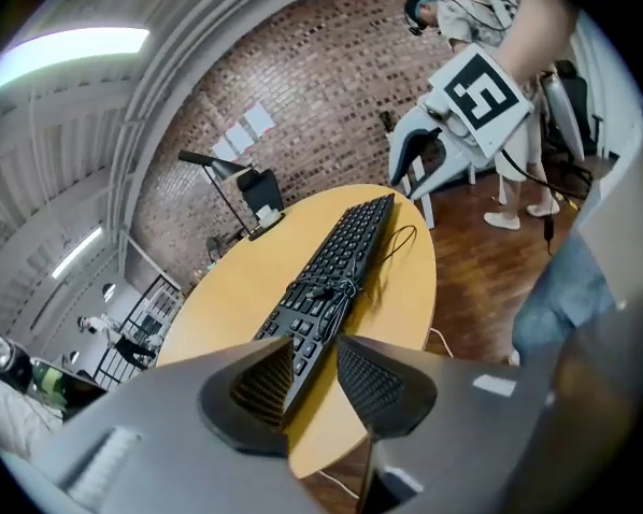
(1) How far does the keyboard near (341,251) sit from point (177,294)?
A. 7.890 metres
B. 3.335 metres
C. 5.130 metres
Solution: C
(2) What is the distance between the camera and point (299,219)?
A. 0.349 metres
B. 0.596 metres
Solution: B
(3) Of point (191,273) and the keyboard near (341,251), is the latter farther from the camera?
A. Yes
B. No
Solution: B
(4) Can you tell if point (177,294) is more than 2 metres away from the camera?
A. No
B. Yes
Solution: B
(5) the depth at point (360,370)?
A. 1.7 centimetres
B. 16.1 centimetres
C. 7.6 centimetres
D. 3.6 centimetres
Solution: C
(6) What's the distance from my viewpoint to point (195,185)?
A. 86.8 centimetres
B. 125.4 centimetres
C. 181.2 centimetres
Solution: C
